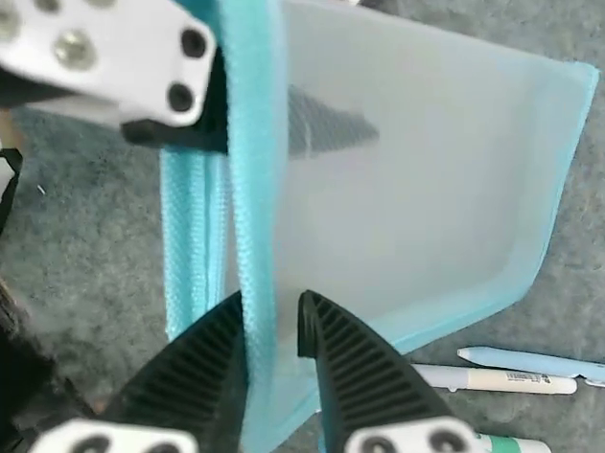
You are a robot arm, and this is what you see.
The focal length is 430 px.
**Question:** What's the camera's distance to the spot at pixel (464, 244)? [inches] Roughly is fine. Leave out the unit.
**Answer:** 9

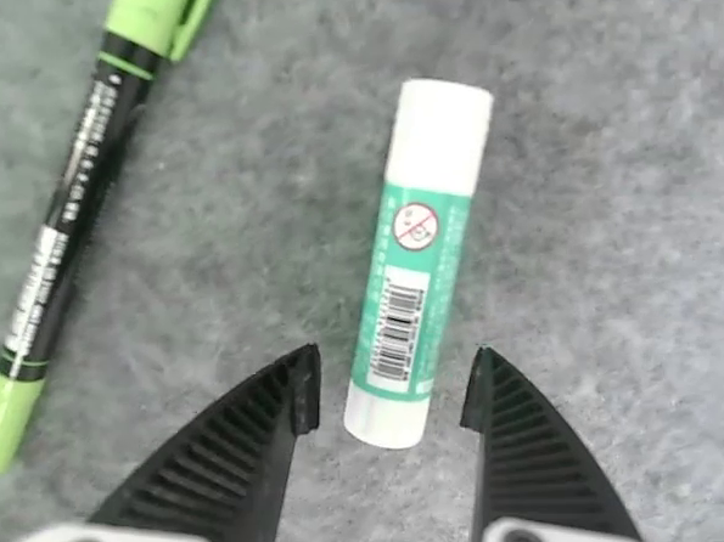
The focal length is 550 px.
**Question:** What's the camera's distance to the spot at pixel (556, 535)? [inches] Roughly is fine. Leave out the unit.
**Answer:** 3

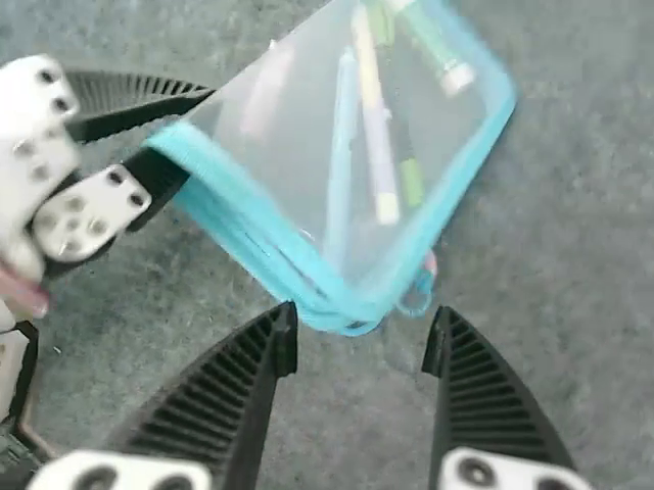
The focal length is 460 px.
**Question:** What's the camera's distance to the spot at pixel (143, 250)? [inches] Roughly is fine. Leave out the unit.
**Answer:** 11

